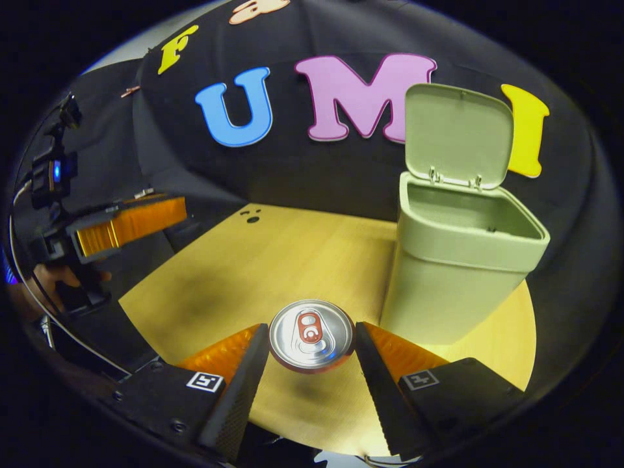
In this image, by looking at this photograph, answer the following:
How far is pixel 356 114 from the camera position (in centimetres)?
43.3

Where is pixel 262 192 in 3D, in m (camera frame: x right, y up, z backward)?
(-0.199, 0.189, -0.805)

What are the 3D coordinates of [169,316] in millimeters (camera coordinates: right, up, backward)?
(-353, -230, -389)

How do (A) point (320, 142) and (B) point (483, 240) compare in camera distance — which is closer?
(B) point (483, 240)

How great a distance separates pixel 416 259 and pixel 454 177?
210 millimetres

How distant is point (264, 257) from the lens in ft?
1.883

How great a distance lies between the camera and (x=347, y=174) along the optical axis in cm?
59.2

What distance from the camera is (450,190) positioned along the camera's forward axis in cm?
30.1

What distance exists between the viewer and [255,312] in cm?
40.3

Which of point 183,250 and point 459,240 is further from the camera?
point 183,250

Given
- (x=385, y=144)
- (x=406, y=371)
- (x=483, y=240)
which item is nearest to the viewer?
(x=406, y=371)

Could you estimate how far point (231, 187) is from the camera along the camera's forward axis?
2.775 feet

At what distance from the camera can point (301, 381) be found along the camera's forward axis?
0.859 feet

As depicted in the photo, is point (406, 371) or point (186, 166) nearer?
point (406, 371)

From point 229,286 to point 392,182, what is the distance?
542 millimetres

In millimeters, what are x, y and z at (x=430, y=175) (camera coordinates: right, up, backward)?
(203, 116, -303)

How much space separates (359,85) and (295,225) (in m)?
0.537

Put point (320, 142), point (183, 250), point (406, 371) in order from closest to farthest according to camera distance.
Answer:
point (406, 371)
point (320, 142)
point (183, 250)

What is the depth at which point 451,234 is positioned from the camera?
0.561ft

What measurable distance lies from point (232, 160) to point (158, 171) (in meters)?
0.359

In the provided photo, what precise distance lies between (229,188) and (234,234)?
0.290 meters

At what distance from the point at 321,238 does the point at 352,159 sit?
27.9 cm

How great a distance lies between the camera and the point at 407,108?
24.0 centimetres
